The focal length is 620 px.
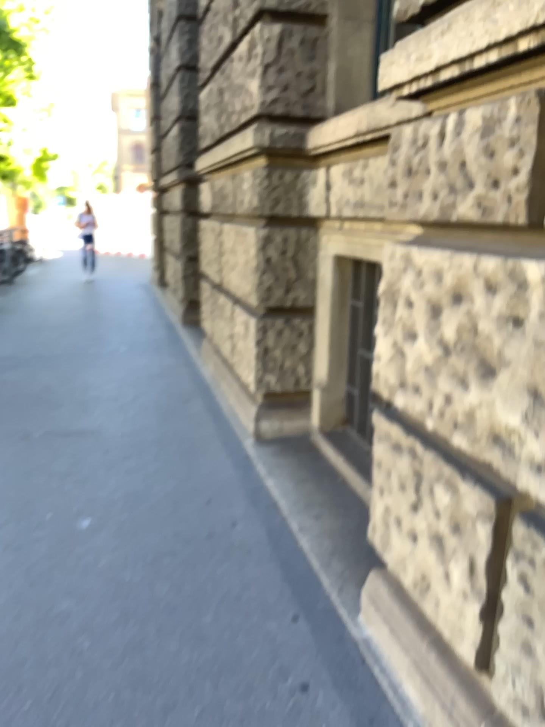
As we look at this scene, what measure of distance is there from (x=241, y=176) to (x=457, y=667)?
9.95ft

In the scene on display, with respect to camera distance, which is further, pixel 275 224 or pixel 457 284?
pixel 275 224

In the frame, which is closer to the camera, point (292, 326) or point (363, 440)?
point (363, 440)

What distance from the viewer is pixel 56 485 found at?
124 inches

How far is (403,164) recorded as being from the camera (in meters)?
1.63

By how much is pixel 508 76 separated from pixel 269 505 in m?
2.15

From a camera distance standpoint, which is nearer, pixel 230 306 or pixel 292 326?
pixel 292 326

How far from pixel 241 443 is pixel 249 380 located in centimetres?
38

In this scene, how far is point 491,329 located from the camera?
1.29 m

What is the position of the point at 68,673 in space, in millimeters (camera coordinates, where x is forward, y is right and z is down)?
(1878, -625, 947)

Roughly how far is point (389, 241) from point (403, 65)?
0.98m

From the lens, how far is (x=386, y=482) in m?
1.81

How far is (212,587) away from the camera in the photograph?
2291 mm

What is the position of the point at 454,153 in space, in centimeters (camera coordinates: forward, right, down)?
(139, 41, -47)

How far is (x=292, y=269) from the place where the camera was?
349cm

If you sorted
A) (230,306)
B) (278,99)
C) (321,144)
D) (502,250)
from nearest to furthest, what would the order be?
1. (502,250)
2. (321,144)
3. (278,99)
4. (230,306)

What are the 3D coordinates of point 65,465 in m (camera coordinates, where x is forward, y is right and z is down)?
(3.39, -1.14, 0.57)

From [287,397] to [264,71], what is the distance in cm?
179

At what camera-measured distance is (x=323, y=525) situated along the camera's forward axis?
8.84 ft

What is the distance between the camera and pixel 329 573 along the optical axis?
7.68ft

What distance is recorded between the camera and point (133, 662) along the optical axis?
1.92m

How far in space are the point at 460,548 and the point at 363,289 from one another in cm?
200

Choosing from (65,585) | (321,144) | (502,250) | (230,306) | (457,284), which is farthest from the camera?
(230,306)
